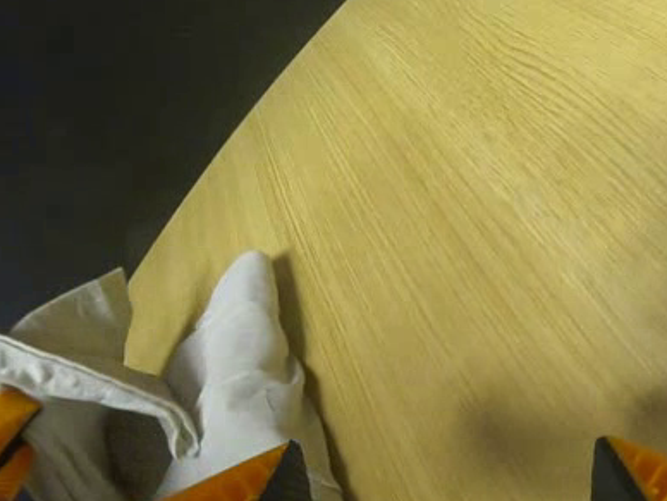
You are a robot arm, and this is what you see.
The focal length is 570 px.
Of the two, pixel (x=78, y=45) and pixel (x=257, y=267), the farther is pixel (x=78, y=45).
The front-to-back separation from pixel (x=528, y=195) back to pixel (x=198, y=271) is 11 inches.
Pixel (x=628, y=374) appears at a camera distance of 8 inches.
